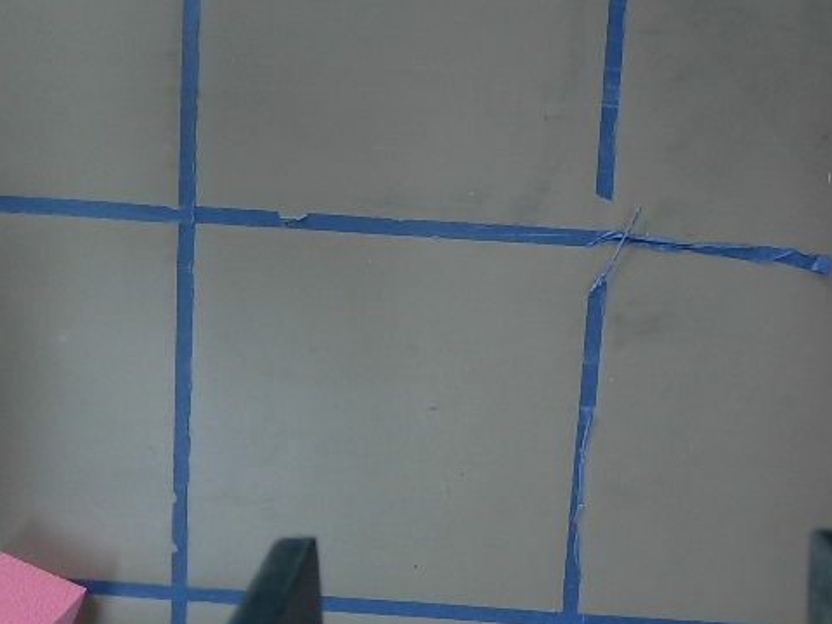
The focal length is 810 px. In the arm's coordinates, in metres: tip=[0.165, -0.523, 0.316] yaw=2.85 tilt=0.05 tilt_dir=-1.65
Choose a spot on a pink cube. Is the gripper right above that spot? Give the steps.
Pink cube: at (7, 616)
Going straight down, the gripper lands at: (531, 332)
Offset right in the picture ≈ -0.297 m
Offset up in the picture ≈ -0.149 m
Picture right, in the arm's axes = (cos(yaw), sin(yaw)) = (cos(2.85), sin(2.85)) = (-0.958, 0.287)
Picture up, in the arm's axes = (-sin(yaw), cos(yaw)) = (-0.287, -0.958)
Move = offset right × picture right + offset up × picture up = -0.297 × (-0.958, 0.287) + (-0.149) × (-0.287, -0.958) = (0.327, 0.058) m
New position = tip + move = (0.165, -0.523) + (0.327, 0.058) = (0.492, -0.465) m
Length of the move = √(0.327² + 0.058²) = 0.332 m
Lined up (within 0.02 m)? 0.332 ≥ 0.02, so no
